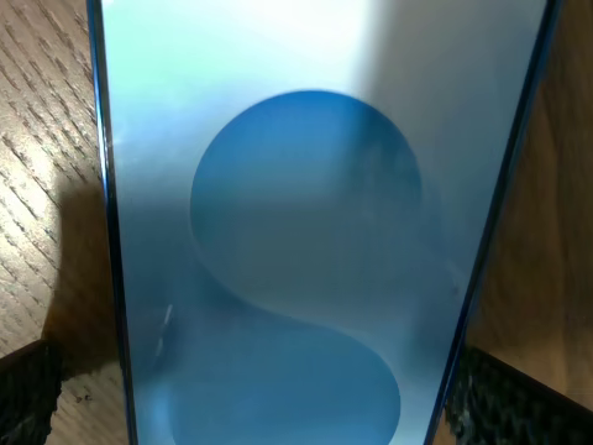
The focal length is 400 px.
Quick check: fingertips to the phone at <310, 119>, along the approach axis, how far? 0.6 cm
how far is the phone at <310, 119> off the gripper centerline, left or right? Right 1.1 cm
